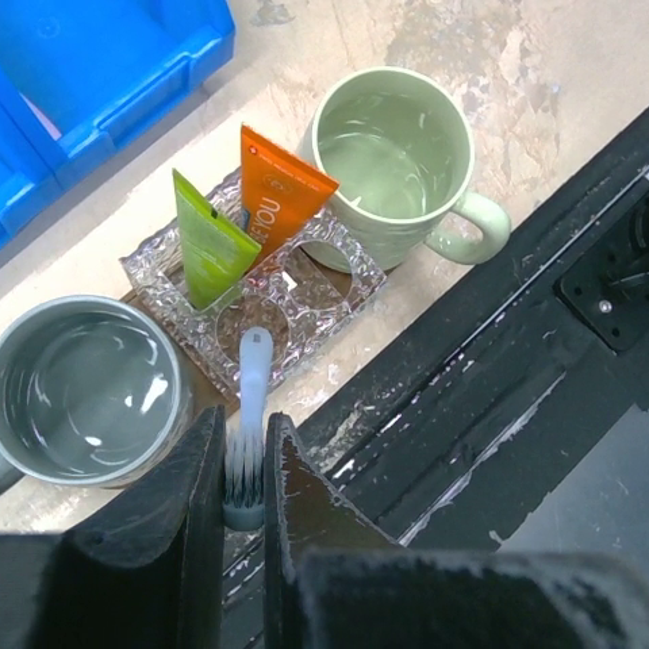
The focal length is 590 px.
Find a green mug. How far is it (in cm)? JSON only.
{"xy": [388, 141], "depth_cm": 38.1}
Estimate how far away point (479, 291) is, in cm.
43.1
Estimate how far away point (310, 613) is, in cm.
3.1
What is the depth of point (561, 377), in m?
0.417
